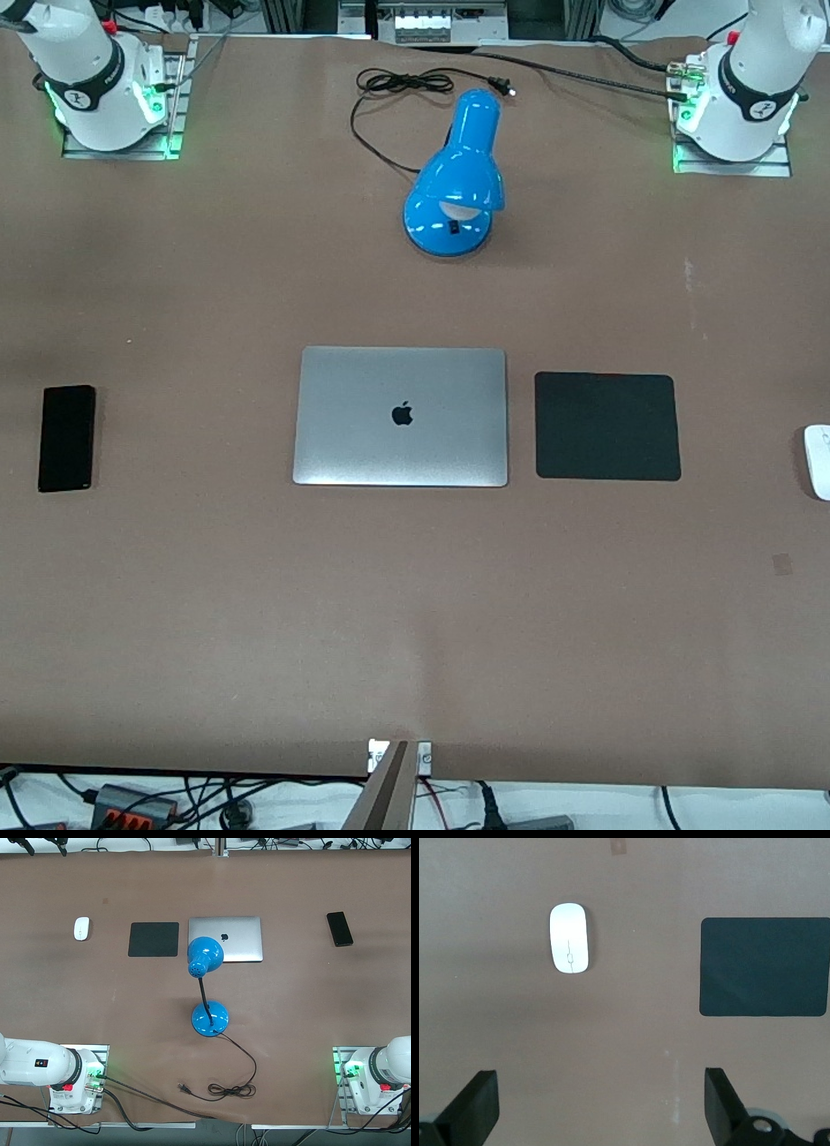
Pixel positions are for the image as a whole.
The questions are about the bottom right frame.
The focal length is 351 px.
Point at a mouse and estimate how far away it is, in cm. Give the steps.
Position in the image: (569, 937)
Endpoints: (566, 903), (571, 973)
Size in the image = sqrt((571 - 566)^2 + (973 - 903)^2) = 70 px
True size: about 11.3 cm
Distance from the camera = focal length * true size / size in the image = 351 * 11.3 / 70 = 56.7 cm
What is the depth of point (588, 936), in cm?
56.6
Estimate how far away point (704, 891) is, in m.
0.549
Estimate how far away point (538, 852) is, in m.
0.549
